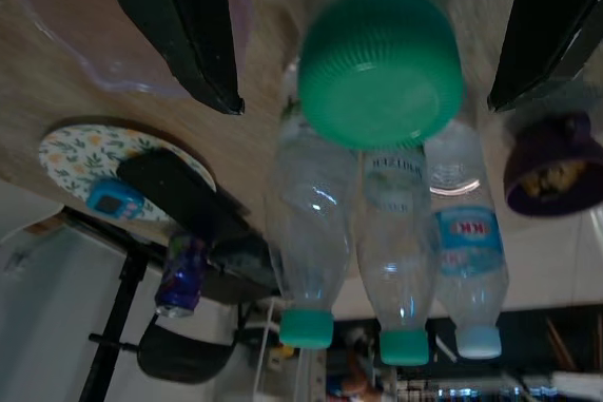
How much jaw opening does the teal cap @ (404, 346) require, in centimeters?
Answer: 2.0 centimeters, roughly.
For my lab report, what is the width of the green cap @ (305, 328), in centimeters?
Answer: 2.0 centimeters wide.
how long is the green cap @ (305, 328)
[centimeters]
Answer: around 2.9 centimeters
distance from camera to the teal cap @ (404, 346), in centimeters?
Answer: Somewhere near 24.8 centimeters.
Say the depth of the green cap @ (305, 328). [centimeters]
Answer: About 22.7 centimeters from the camera.
How long is the teal cap @ (404, 346) physically, in centimeters?
Answer: 2.9 centimeters end to end.
